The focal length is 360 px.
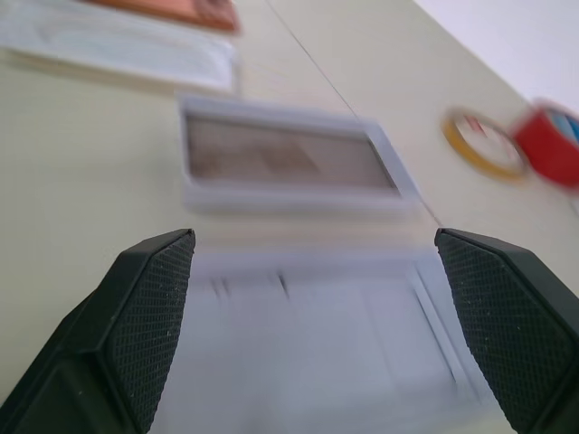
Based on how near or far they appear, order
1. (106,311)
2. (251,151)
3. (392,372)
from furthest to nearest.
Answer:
(251,151)
(392,372)
(106,311)

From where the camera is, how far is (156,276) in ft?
0.24

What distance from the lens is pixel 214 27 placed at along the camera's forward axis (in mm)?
381

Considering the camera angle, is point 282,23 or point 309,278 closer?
point 309,278

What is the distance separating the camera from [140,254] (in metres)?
0.07

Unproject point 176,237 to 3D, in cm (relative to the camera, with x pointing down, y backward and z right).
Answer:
(0.5, -9.1, -2.8)

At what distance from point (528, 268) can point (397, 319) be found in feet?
0.51

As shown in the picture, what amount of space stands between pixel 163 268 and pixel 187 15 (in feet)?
1.21

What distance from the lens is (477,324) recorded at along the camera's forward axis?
0.265 feet

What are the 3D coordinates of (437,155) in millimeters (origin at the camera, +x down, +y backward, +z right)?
(-60, -355, 152)

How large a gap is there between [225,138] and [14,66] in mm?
152

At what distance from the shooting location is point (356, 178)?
0.29 metres

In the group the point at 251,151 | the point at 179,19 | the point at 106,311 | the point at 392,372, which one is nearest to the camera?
the point at 106,311

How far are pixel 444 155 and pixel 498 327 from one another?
0.32 metres

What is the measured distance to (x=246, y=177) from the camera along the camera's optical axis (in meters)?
0.25

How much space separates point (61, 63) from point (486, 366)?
12.47 inches

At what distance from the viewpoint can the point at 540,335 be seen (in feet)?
0.20

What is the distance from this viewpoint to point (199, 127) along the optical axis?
26.6 centimetres

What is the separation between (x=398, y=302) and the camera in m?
0.22

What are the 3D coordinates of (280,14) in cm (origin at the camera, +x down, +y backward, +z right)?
(-27.0, -47.2, -0.6)

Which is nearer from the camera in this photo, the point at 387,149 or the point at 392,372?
the point at 392,372

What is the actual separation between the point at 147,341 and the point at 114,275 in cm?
1.4

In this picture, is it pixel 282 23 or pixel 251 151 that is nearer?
pixel 251 151
